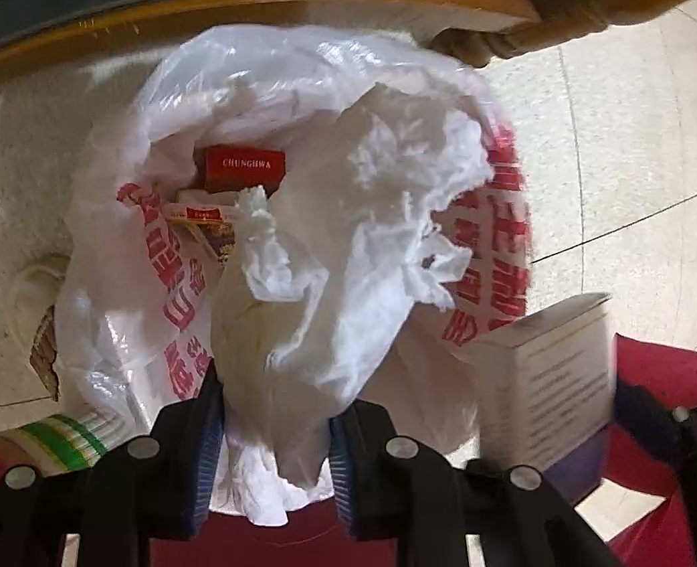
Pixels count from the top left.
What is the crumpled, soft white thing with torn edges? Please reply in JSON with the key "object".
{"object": "tissue"}
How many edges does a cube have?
Twelve edges
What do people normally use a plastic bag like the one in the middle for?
It is normally used for carrying shopping or collecting rubbish.
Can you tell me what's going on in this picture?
A black gripper holds a crumpled white tissue over a plastic bag with red printing that has some small packs inside, while another gripper at the right holds a small box.
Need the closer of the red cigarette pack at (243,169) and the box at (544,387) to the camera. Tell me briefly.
The closer one is the box.
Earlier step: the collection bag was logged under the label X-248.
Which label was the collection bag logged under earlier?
X-248
